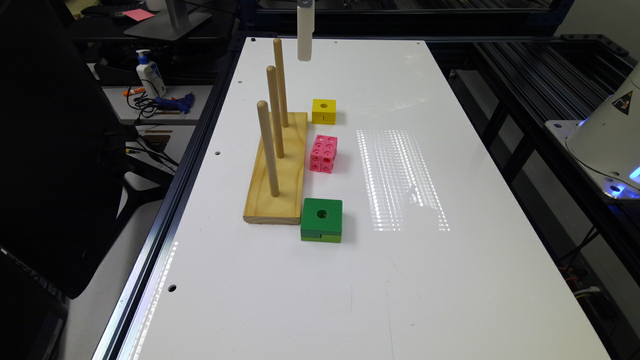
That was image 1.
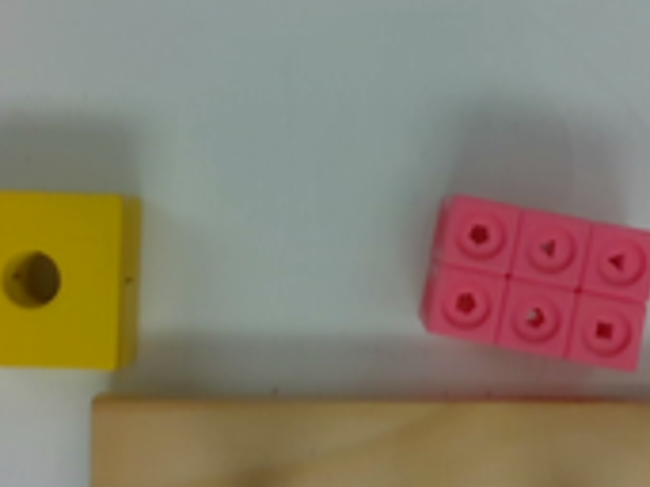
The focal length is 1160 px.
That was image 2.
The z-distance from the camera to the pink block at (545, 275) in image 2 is 12.6 inches.
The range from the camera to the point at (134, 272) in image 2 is 13.8 inches.
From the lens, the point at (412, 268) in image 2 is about 14.1 inches away.
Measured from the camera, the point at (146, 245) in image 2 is 14.1 inches away.
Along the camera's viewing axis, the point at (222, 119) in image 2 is 14.1 inches out.
